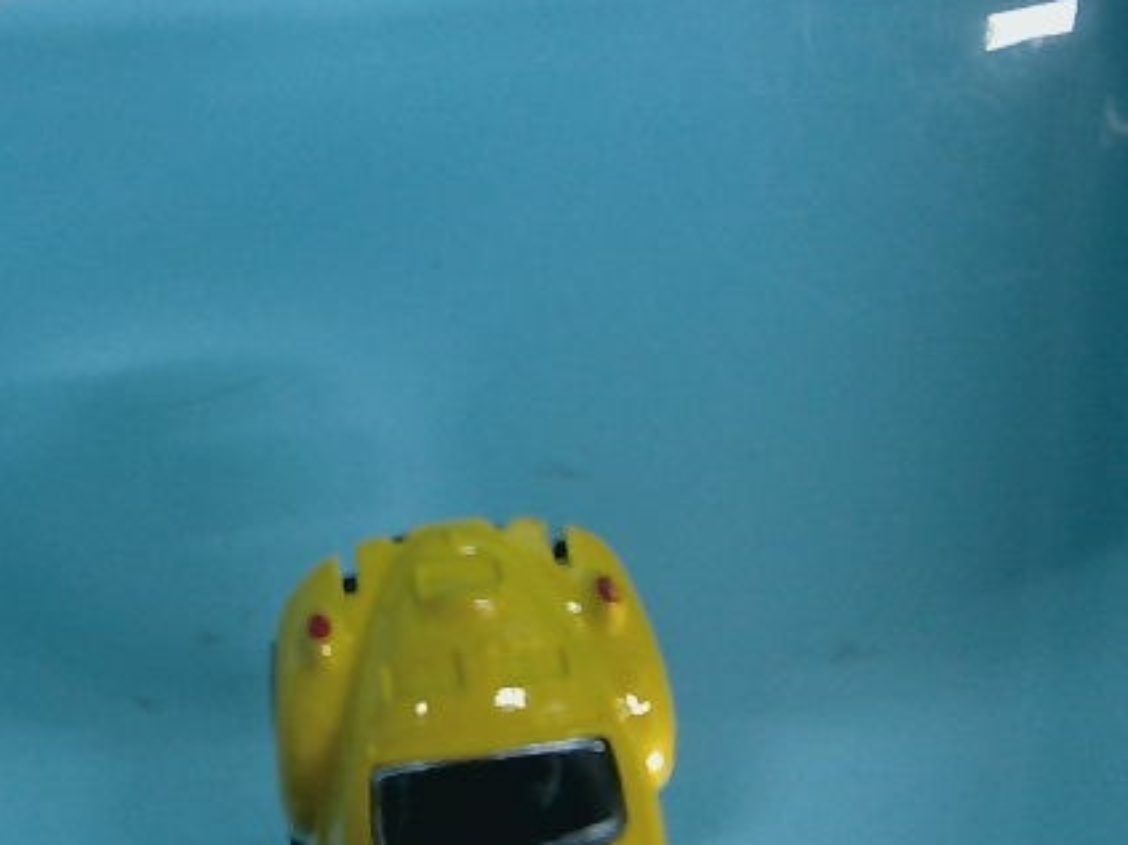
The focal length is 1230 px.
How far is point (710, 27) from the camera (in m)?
0.193
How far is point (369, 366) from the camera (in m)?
0.209
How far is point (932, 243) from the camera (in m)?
0.203
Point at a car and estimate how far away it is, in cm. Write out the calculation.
Pixel: (473, 694)
Endpoints: (278, 757), (673, 757)
Span in the image = 673 − 278 = 395 px
Physical span ≈ 4.2 cm
Distance = focal length × physical span ÷ span in the image = 1230 × 4.2 ÷ 395 = 13.1 cm
